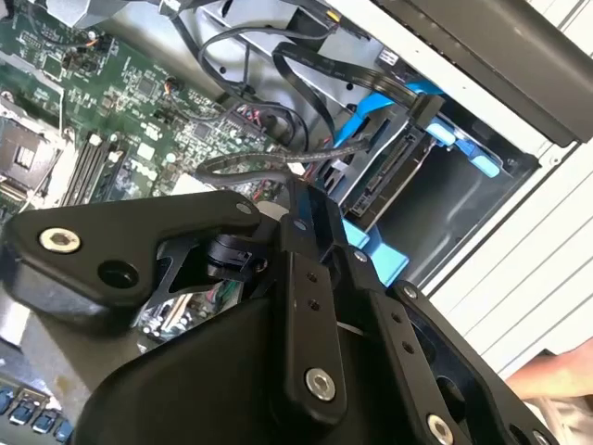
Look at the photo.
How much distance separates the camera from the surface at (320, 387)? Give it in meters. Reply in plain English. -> The estimated depth of the surface at (320, 387) from the camera is 0.065 m.
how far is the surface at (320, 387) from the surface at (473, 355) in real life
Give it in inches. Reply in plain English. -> The surface at (320, 387) lies at a distance from the surface at (473, 355) of about 2.3 in.
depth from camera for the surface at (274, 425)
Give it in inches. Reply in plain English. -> The distance from the camera to the surface at (274, 425) is 2.5 in.
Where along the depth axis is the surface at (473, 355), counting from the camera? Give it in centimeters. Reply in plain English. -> The z-distance from the camera to the surface at (473, 355) is 10.0 cm.
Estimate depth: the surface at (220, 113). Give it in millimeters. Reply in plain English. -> The surface at (220, 113) sits 324 mm from the camera.
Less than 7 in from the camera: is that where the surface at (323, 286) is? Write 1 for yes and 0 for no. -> 1
